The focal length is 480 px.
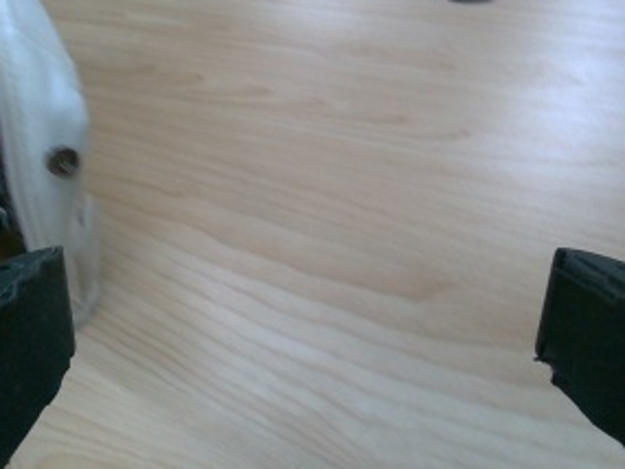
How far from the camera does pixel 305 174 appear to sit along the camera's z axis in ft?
0.80

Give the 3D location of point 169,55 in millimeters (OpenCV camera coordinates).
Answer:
(-101, -126, 327)

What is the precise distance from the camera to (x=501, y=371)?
0.578ft

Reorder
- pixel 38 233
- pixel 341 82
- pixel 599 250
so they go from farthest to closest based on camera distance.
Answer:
1. pixel 341 82
2. pixel 599 250
3. pixel 38 233

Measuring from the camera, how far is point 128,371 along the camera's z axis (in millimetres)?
181

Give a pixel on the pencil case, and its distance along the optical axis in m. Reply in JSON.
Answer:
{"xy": [36, 101], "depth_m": 0.136}

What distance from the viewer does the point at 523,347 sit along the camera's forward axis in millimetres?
182

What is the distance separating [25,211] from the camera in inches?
5.63

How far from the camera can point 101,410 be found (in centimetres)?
17.1

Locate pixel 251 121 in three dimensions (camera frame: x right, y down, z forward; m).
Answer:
(-0.036, -0.066, 0.274)

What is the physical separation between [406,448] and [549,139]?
0.17 m

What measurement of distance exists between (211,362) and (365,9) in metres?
0.28

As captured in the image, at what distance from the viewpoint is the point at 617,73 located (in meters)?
0.28

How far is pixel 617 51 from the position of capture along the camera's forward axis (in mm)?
294

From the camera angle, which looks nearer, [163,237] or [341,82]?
[163,237]

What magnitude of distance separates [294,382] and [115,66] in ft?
0.87

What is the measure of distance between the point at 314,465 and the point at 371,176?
0.449ft

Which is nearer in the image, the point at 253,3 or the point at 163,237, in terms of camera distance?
the point at 163,237
